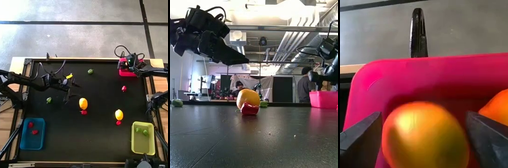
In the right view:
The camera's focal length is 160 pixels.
fingertip-to-yellow-orange fruit at (424, 139) distance: 1.7 centimetres
